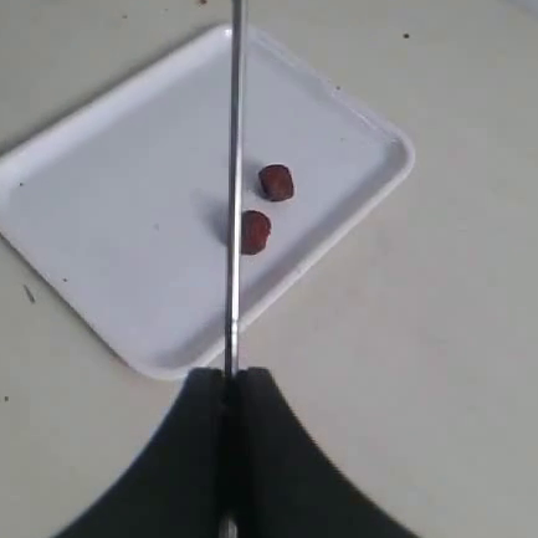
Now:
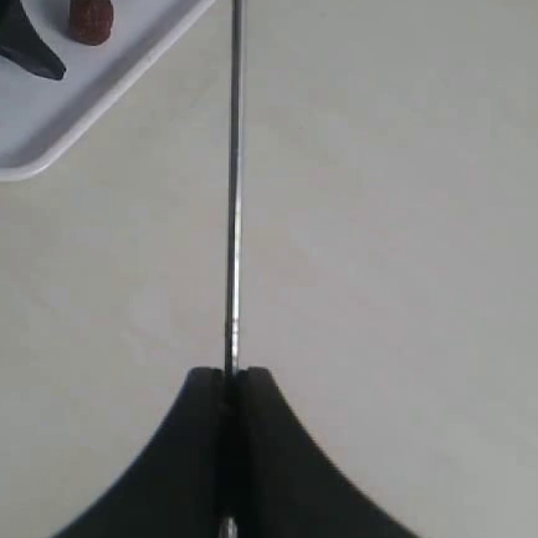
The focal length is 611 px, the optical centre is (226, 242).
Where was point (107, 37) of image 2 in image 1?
[262, 248]
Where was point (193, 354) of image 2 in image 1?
out of view
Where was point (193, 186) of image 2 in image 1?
[337, 397]
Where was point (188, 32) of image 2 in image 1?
[336, 245]
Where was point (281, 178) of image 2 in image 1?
[427, 395]
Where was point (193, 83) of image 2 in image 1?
[339, 293]
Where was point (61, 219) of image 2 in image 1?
hidden
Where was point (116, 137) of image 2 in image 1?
[265, 342]
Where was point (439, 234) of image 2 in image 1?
out of view
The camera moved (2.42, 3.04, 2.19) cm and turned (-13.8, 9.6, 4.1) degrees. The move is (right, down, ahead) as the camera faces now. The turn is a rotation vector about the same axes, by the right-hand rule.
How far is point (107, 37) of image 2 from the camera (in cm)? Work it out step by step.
Same point in image 1: (262, 248)
Lens distortion: small
Corrected for the turn = (262, 248) rotated by (13.8, -9.6, -4.1) degrees = (153, 99)
Shift in y = 99 - 37 = 62 px
Pixels from centre = 99 - 242 = -143 px
Depth = (focal length * move down - pixels from centre * move ahead) / shift = (611 * 3.04 - (-143) * 2.19) / 62 = (1857.44 - (-313.17)) / 62 = 2170.61 / 62 = 35.0 cm
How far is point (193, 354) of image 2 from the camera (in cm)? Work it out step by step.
Same point in image 1: out of view, so can't triangulate
Depth ~ 31.4 cm
